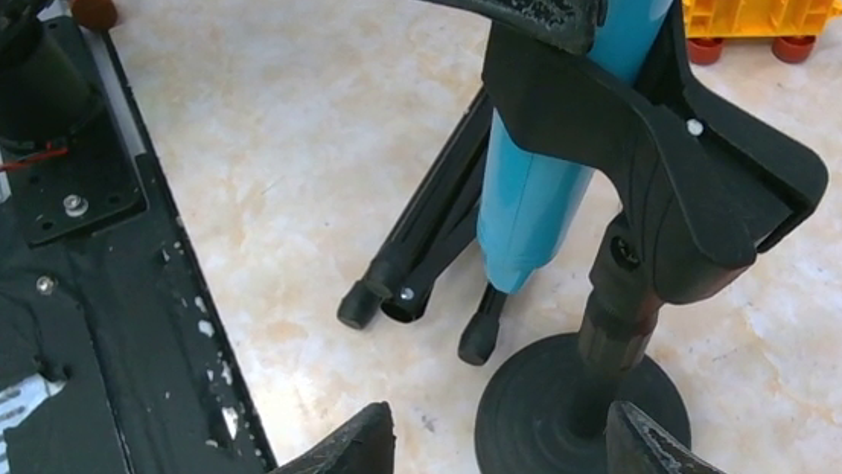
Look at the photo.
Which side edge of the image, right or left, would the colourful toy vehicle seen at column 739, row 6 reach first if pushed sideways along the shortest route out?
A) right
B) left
A
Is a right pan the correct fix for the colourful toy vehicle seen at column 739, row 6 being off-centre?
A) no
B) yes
B
